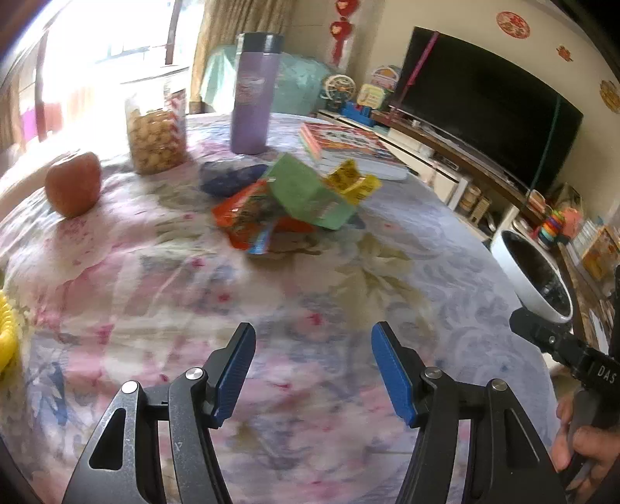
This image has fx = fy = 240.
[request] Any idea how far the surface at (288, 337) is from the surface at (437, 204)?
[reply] ~0.321 m
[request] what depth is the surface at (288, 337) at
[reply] Close to 0.157 m.
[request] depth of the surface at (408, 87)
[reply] Close to 1.096 m.
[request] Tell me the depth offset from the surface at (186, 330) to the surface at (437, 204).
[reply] 0.197 m more distance.
